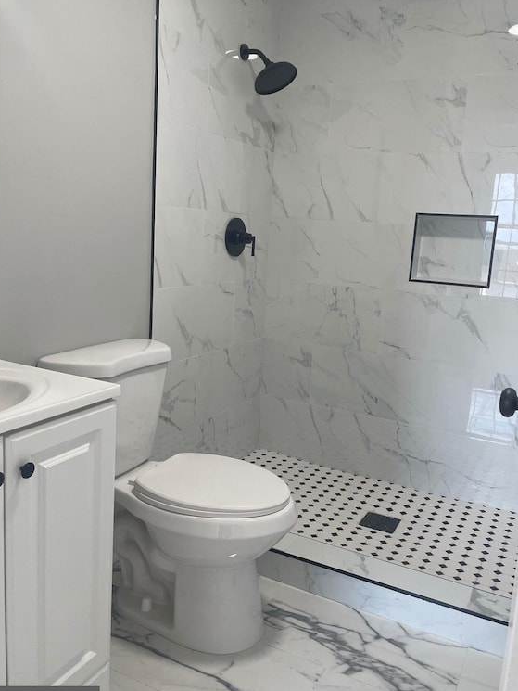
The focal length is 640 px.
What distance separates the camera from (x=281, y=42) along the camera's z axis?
289cm

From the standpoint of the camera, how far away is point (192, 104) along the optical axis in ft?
7.75

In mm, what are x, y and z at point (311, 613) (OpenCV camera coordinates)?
(172, 869, 2098)

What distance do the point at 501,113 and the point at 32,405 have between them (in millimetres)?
2107

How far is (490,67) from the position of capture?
248 centimetres

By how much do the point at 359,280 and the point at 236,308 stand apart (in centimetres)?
56

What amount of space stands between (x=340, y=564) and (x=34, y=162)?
158 cm

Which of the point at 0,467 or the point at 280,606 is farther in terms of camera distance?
the point at 280,606

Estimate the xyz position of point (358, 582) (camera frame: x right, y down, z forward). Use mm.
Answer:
(324, 774, 2106)

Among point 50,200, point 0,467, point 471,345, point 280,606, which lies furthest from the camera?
point 471,345

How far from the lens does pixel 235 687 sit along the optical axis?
1.75 meters

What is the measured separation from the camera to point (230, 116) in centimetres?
260

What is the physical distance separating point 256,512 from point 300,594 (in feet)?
2.08

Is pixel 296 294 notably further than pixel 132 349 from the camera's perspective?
Yes

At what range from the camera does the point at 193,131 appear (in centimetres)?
239

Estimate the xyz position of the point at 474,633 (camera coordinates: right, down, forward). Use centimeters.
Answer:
(65, 87, 195)

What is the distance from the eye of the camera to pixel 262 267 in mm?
3028

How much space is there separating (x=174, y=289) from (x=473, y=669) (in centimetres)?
158

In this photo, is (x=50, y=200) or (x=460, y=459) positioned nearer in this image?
(x=50, y=200)

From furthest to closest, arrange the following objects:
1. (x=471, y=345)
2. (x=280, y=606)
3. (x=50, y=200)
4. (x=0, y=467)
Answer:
(x=471, y=345), (x=280, y=606), (x=50, y=200), (x=0, y=467)

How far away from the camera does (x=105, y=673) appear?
1.62m

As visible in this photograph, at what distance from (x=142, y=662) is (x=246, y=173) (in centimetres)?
191

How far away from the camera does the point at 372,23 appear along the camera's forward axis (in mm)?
2677
